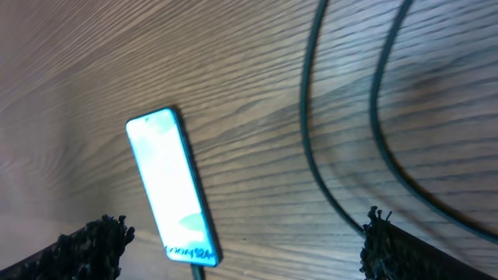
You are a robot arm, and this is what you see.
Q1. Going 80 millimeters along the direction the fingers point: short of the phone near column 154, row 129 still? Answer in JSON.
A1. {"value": true}

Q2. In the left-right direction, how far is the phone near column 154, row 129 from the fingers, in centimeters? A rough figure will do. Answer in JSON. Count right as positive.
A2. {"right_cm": -9}

